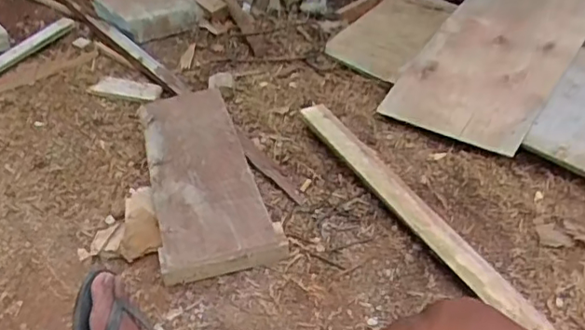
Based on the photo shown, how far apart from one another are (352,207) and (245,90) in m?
0.635

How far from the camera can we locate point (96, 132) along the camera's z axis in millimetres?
1399

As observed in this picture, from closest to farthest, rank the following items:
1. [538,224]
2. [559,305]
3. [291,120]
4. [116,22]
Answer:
[559,305], [538,224], [291,120], [116,22]

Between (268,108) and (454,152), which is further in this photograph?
(268,108)

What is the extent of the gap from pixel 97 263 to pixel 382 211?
20.70 inches

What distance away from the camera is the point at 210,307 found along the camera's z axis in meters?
0.924

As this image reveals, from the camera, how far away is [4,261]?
1.040 m

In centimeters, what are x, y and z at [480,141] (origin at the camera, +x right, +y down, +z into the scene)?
(38.8, -4.9, 119.2)

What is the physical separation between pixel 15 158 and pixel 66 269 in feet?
1.450

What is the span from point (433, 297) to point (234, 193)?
1.320 feet

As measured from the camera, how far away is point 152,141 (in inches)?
50.52

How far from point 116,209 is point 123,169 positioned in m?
0.140

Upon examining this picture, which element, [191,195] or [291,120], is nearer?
[191,195]

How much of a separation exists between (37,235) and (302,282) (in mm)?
519

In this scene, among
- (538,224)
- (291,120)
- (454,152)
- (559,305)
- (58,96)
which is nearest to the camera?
(559,305)

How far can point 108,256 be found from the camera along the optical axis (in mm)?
1027

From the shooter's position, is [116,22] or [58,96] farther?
[116,22]

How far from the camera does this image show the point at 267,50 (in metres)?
1.877

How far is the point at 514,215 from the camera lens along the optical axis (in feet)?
3.482

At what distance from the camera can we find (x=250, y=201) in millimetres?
1063

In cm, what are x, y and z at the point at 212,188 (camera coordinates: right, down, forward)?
(-15.3, 4.6, 110.6)

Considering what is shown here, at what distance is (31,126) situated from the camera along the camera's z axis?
4.740ft

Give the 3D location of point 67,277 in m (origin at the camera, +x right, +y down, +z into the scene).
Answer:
(-0.393, 0.196, 1.007)
